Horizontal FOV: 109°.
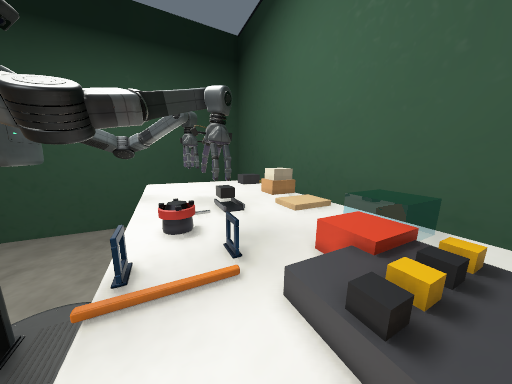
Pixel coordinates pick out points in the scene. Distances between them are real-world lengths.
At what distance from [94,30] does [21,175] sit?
194.5 centimetres

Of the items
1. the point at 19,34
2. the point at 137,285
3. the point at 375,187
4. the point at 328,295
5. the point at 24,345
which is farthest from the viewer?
the point at 19,34

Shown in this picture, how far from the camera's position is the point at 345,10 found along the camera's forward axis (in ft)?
4.351

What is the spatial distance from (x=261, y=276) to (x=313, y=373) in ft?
0.629

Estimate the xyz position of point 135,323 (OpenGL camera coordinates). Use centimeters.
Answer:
(-18.7, -20.4, -28.4)

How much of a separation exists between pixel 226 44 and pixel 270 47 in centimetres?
116.2

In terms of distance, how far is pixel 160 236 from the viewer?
594 mm

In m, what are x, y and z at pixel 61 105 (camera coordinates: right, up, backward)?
(-0.341, 0.152, -0.320)

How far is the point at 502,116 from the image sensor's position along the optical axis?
75.6 centimetres

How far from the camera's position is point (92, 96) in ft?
1.174

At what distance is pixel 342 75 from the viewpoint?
138.4 cm

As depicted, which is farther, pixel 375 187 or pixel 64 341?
pixel 375 187

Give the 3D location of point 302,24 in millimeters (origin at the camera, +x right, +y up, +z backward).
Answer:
(435, 1566, -1710)

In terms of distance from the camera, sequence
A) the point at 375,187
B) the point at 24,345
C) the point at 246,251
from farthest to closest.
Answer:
the point at 375,187, the point at 24,345, the point at 246,251

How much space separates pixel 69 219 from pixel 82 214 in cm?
14.6

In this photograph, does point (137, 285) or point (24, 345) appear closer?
point (137, 285)

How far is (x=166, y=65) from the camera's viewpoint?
8.583 ft

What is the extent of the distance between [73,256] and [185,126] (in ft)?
6.734

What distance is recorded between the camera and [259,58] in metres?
2.441

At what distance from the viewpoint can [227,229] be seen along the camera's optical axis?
51.9cm

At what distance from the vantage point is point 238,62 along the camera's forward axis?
305.0 cm

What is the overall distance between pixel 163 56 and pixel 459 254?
3462mm

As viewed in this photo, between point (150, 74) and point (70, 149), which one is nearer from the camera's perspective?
point (70, 149)
